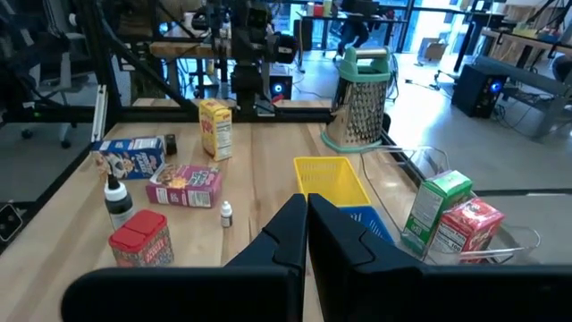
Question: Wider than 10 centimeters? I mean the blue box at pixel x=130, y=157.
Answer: no

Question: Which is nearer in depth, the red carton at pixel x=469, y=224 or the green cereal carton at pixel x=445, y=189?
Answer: the red carton

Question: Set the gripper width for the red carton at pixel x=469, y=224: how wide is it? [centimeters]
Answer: 6.3 centimeters

